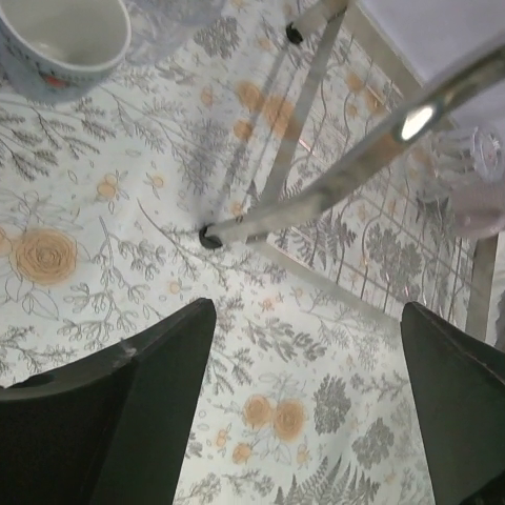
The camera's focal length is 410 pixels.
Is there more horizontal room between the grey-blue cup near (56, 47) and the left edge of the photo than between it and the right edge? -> no
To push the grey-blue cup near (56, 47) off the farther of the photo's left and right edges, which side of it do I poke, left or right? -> left
